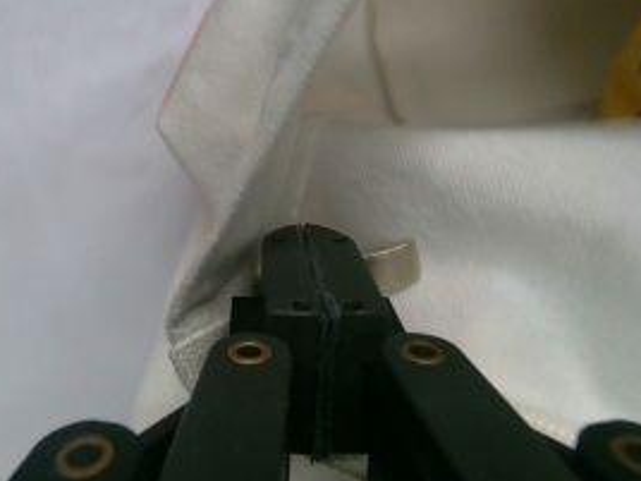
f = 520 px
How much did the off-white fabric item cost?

Can't tell from the photo.

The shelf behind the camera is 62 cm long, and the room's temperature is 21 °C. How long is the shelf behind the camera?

62 cm

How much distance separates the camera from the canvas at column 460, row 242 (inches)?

4.9 inches.

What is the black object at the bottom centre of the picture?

A gripper with two jaws

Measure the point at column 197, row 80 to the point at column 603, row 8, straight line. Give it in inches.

5.6 inches.

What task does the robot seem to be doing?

The gripper seems to be handling a piece of off-white fabric.

